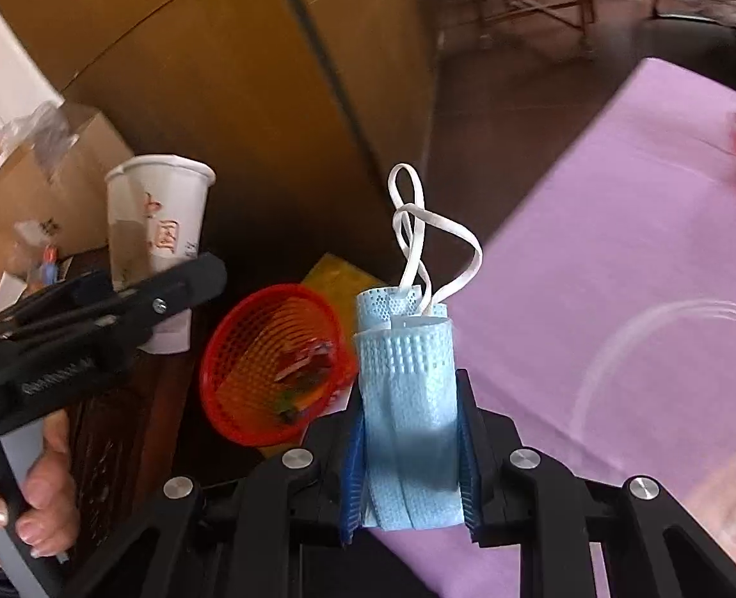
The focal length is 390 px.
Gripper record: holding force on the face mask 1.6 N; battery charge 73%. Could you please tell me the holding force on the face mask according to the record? The record gives the holding force as 1.6 N.
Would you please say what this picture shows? It shows a black gripper holding a folded light blue face mask, with a red basket, a paper cup and a purple surface around it.
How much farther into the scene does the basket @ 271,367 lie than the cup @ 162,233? 43.9 centimeters
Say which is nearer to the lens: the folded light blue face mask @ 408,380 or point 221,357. The folded light blue face mask @ 408,380
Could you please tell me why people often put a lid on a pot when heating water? A lid keeps the heat in, so the water warms up faster and less energy is used.
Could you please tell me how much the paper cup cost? I'm sorry, but the photo doesn't show what the cup cost, so I can't tell.
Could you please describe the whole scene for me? A black gripper is holding a folded light blue face mask by its sides, with the white ear loops sticking up. A red mesh basket and a white paper cup with red markings are to the left, near a cardboard box and a hand holding another black tool. A purple surface covers much of the right side, and brown wooden panels are in the background.
